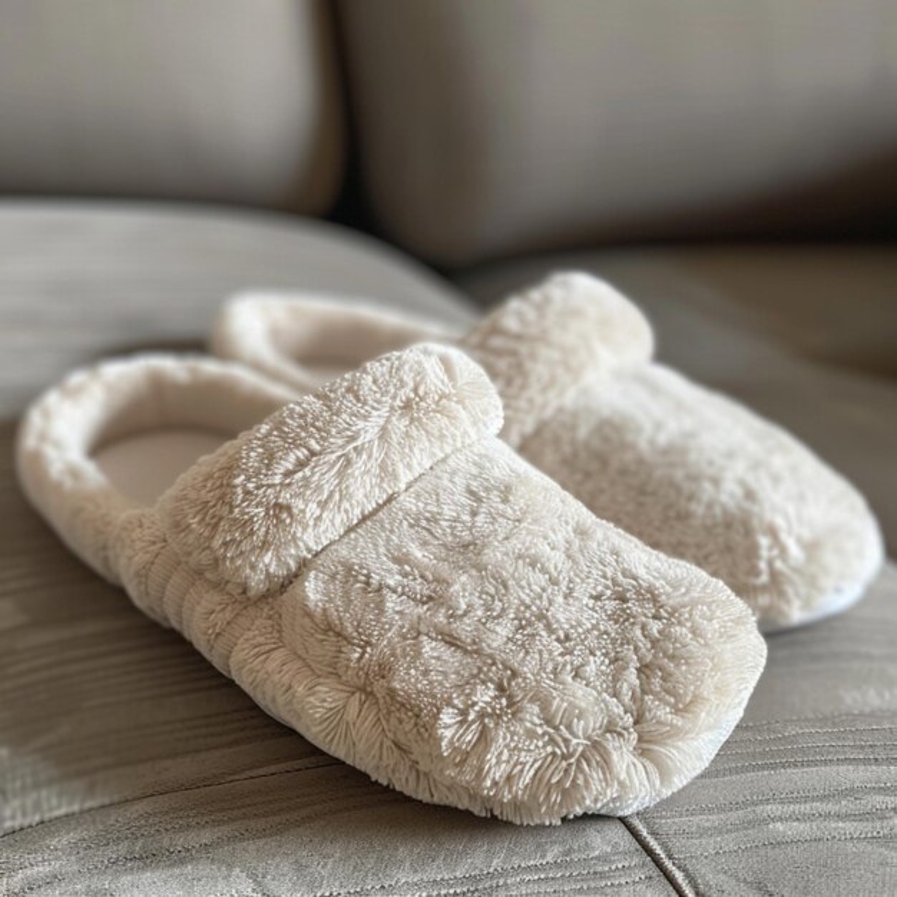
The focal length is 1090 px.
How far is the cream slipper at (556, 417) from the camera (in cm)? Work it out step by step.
Opposite edges: (236, 294), (856, 602)
Physical size across the line of sight ≈ 36.8 cm
Apparent size = sqrt((856 - 236)^2 + (602 - 294)^2) = 692 px
Distance from the camera = focal length * physical size / apparent size = 1090 * 36.8 / 692 = 58.0 cm
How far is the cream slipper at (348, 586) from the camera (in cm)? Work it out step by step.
Opposite edges: (108, 360), (658, 803)
Physical size across the line of sight ≈ 28.5 cm
Apparent size = sqrt((658 - 108)^2 + (803 - 360)^2) = 706 px
Distance from the camera = focal length * physical size / apparent size = 1090 * 28.5 / 706 = 44.0 cm
